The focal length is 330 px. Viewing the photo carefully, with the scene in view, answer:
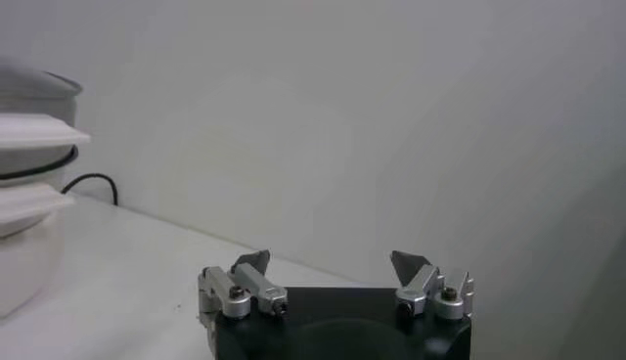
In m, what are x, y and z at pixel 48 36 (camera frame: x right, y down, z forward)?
(-0.460, -0.252, 0.552)

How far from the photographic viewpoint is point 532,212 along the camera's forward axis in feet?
1.58

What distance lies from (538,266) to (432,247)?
0.16 metres

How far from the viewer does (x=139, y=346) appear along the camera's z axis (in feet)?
1.01

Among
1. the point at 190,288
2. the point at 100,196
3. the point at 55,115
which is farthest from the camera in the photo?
the point at 100,196

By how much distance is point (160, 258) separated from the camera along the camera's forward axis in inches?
18.15

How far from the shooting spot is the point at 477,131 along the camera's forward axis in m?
0.47

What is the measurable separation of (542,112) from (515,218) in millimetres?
157

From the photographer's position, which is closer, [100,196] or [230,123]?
[230,123]

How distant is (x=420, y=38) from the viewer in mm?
464

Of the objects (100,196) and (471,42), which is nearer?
(471,42)

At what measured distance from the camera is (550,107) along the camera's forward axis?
45.1cm

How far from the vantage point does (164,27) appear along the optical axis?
526mm

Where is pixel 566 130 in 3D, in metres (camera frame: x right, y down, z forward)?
(0.353, -0.075, 0.453)

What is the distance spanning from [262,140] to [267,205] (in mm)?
111

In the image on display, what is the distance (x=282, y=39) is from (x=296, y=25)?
0.03 metres

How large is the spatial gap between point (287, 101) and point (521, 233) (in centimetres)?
41.5

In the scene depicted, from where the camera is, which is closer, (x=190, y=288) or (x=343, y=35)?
(x=190, y=288)

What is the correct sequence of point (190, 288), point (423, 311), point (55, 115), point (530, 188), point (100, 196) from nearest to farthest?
point (423, 311), point (55, 115), point (190, 288), point (530, 188), point (100, 196)

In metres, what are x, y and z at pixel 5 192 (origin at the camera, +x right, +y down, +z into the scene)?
(-0.238, 0.006, 0.246)

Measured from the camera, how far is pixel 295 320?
141 mm

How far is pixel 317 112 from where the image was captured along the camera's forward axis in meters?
0.51

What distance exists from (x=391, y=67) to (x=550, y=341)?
1.644 ft
